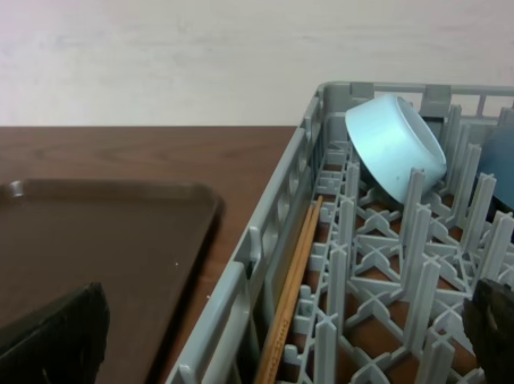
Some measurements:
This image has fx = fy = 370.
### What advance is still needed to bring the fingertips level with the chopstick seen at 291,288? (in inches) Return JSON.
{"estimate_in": 6}

